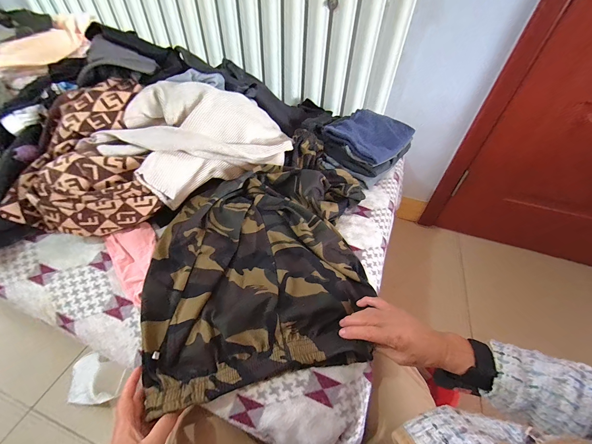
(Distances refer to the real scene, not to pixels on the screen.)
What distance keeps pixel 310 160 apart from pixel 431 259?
1016 mm

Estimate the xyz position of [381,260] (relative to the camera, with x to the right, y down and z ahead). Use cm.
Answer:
(19.1, 8.7, 56.9)

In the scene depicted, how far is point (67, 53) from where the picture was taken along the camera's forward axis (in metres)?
0.999

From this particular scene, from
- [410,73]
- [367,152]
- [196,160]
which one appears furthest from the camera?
[410,73]

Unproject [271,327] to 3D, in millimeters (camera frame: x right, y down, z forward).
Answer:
(-40, 168, 404)

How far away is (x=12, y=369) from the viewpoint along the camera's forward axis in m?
0.751

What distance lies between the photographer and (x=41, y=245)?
21.14 inches

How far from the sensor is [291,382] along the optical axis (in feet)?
1.240

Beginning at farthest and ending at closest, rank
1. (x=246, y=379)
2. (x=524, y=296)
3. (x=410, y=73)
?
(x=524, y=296)
(x=410, y=73)
(x=246, y=379)

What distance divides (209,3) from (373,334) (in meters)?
1.179

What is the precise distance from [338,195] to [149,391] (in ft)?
1.645

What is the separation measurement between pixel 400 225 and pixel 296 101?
810 millimetres

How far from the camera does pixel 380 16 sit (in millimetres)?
775

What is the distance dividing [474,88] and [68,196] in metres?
1.163

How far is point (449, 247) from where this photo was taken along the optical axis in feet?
4.249

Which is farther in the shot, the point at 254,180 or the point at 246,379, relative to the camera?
the point at 254,180

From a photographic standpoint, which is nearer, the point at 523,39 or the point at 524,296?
the point at 523,39

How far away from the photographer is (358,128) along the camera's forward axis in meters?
0.774

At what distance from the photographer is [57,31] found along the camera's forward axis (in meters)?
1.019

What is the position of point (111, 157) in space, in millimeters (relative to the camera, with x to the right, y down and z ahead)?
(-363, -126, 499)

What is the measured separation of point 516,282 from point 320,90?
4.619 ft

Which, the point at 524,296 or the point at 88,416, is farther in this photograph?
the point at 524,296

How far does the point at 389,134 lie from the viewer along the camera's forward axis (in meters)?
0.783
